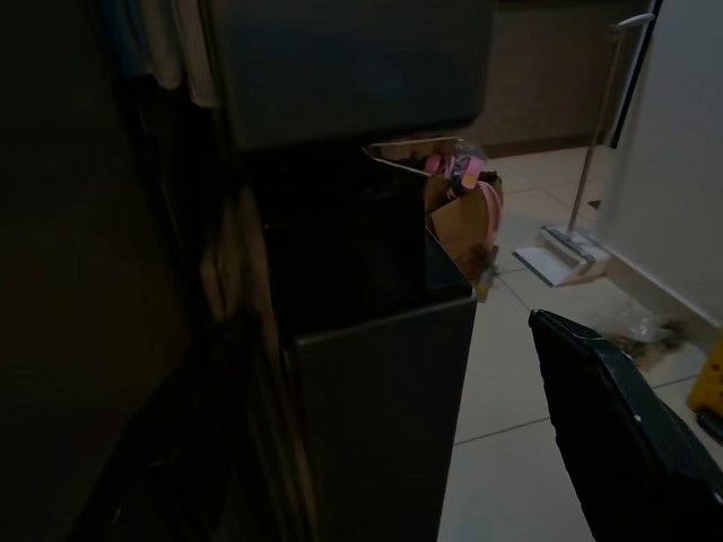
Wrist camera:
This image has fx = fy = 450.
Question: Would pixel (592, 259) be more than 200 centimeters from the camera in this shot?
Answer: no

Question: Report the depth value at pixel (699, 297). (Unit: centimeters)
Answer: 102.7 centimeters

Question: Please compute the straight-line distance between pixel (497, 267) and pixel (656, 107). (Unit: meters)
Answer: 0.536 meters

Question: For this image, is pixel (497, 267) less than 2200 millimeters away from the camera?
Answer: yes

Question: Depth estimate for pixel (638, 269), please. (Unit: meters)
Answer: 1.152 meters

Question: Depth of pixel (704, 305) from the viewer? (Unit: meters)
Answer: 1.020 meters

